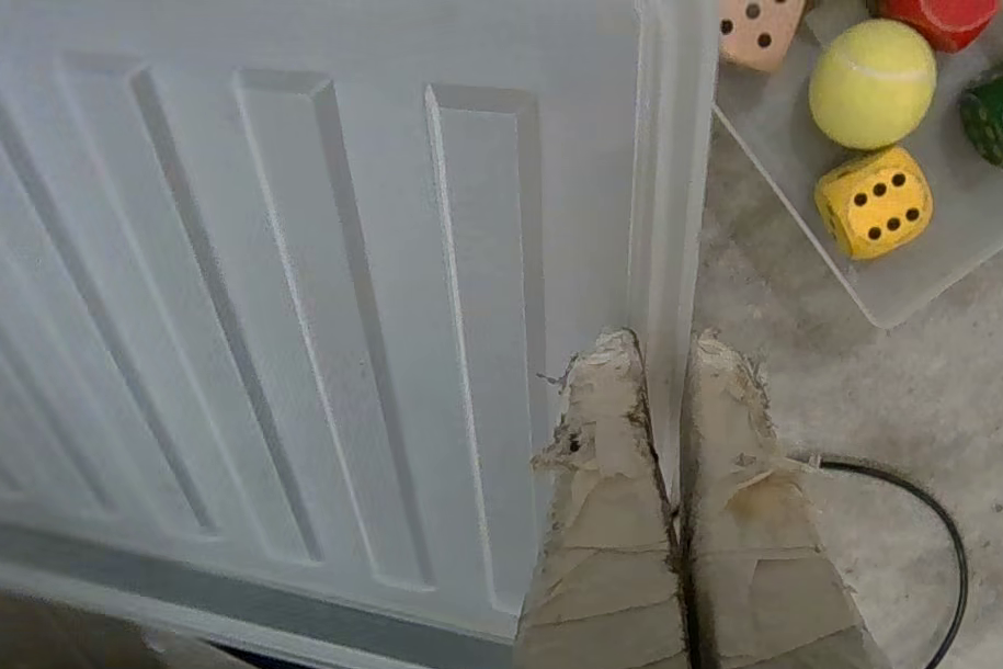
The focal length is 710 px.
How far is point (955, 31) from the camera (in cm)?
34.8
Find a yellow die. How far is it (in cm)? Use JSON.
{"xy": [872, 193], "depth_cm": 37.6}
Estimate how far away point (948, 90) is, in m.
0.393
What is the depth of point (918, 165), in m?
0.403
